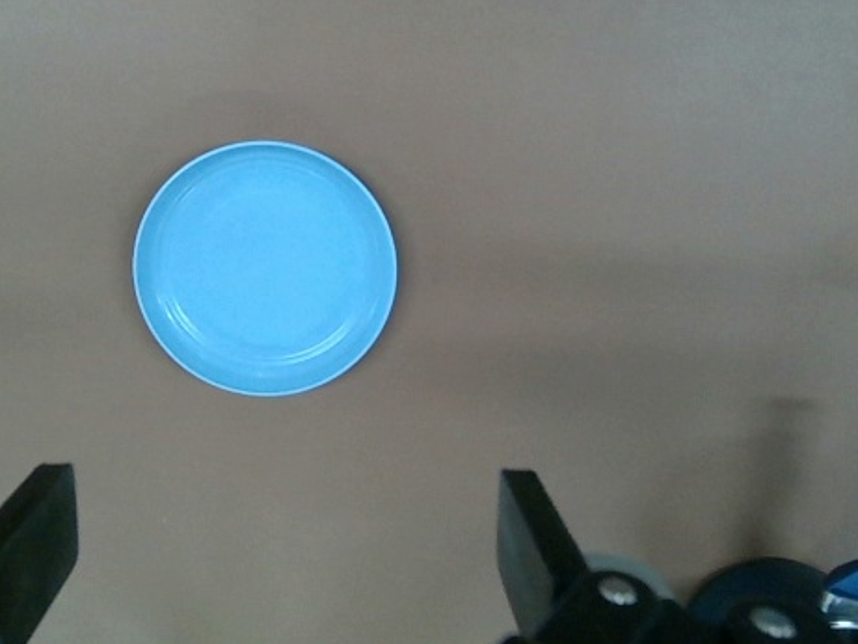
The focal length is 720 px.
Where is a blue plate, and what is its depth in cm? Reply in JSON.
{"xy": [265, 248], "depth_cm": 55.7}
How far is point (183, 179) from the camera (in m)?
0.538
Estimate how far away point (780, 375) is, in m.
0.586
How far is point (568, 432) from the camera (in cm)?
59.4
